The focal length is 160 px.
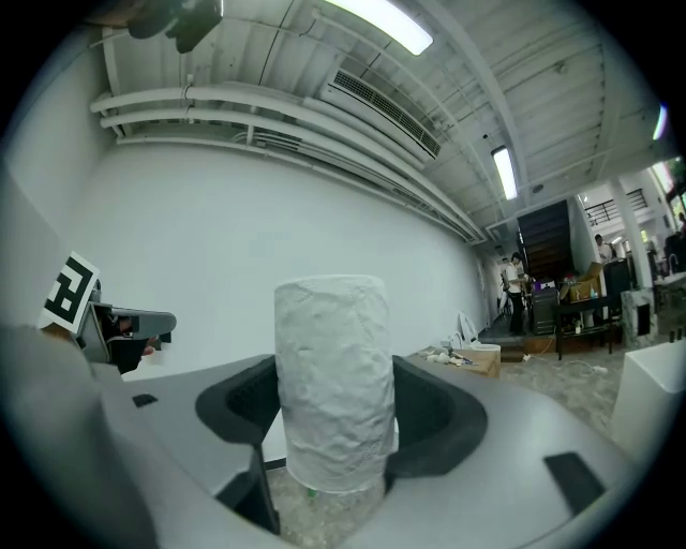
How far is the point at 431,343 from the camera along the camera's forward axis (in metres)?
1.790

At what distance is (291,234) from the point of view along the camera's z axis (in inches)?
45.80

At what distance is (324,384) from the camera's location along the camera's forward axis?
0.081m

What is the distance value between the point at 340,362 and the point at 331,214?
56.87 inches

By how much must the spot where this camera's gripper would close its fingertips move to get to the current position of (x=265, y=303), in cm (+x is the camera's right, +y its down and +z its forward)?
(-48.4, 12.6, 86.9)

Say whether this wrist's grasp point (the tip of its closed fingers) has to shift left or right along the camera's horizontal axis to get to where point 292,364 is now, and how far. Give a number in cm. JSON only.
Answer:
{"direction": "left", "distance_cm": 2.2}

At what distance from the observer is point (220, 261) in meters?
0.877

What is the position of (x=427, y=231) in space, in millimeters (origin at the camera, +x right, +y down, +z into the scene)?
(1325, -699, 2290)

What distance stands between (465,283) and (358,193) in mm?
2826

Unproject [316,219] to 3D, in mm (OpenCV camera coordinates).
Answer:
(-210, -478, 1306)

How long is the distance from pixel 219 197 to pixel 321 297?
1326mm

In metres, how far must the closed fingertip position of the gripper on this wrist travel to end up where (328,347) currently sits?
0.026

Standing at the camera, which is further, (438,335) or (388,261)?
(438,335)

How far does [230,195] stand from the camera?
97.1 centimetres

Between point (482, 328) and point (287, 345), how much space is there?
15.617 feet

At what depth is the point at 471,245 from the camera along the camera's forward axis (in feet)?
10.893

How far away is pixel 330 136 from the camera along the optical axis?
1106 mm

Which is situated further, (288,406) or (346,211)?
(346,211)

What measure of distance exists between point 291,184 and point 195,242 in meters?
0.870

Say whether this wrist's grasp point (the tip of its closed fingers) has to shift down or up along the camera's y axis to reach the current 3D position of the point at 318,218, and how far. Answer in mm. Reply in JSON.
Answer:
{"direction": "up", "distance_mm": 544}

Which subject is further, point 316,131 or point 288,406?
point 316,131

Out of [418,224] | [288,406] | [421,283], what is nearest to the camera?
[288,406]

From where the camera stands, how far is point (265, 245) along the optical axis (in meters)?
1.048

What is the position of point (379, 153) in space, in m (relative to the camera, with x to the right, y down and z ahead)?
(0.343, -1.097, 1.228)

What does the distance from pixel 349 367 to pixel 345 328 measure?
0.022 metres

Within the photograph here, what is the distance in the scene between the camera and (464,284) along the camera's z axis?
2.766 metres

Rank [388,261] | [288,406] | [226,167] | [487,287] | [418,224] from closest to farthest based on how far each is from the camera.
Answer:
[288,406]
[226,167]
[388,261]
[418,224]
[487,287]
